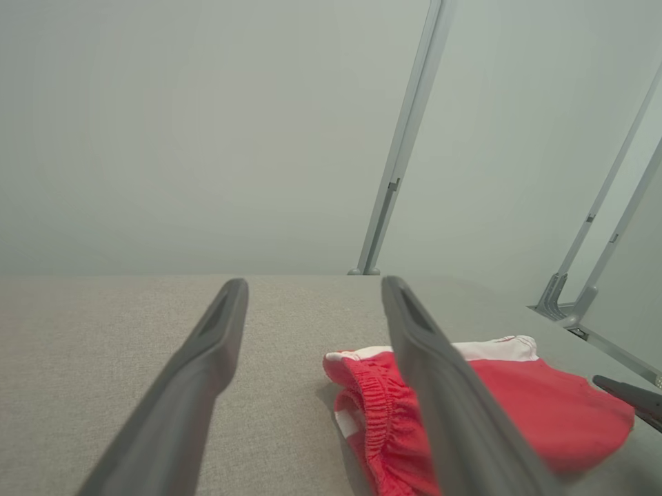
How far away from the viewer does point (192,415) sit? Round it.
6 cm

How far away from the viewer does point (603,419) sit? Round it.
29 cm

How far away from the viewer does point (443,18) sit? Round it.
74 cm

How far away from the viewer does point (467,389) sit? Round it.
7 cm

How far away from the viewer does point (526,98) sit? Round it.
94 cm

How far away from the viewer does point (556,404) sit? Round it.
31 cm

